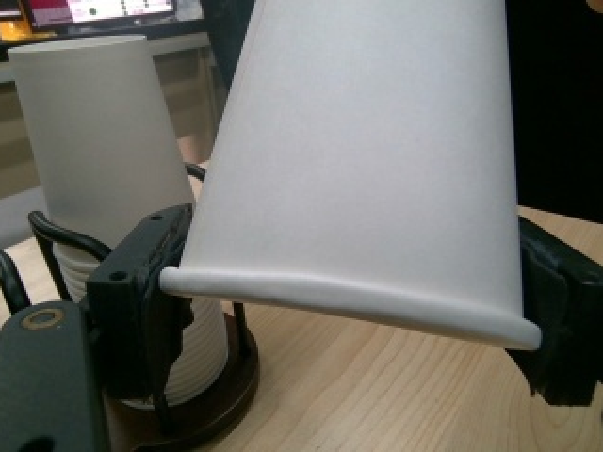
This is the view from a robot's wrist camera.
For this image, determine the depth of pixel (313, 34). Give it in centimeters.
I'd estimate 7.4 centimeters.
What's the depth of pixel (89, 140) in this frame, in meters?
It's 0.157 meters away.
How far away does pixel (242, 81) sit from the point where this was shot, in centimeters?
8.2 centimeters, roughly.
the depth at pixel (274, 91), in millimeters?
Estimated at 75 millimeters.
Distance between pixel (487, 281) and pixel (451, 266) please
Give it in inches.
Roughly 0.3 inches in a straight line.
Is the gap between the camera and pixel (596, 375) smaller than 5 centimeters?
No
